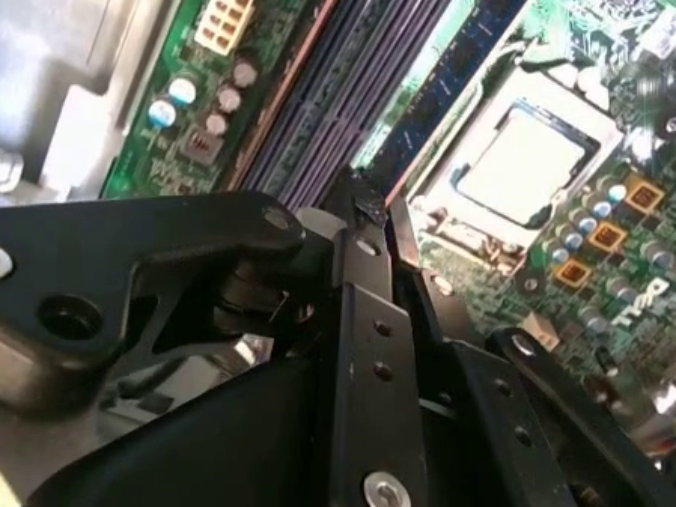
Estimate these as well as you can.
<question>Could you check if the spot at pixel (107,59) is closer to the camera than 300 mm?</question>
<answer>Yes</answer>
<question>Does the gap between the lens and the spot at pixel (348,486) exceed 30 mm?</question>
<answer>Yes</answer>
<question>Depth order question: does the spot at pixel (247,110) come after the spot at pixel (651,363) going away from the camera?</question>
<answer>No</answer>
<question>depth of the spot at pixel (503,425)
Use mm.</question>
<answer>84 mm</answer>
<question>What depth would a depth sensor at the camera report for the spot at pixel (131,340) in mm?</question>
<answer>91 mm</answer>
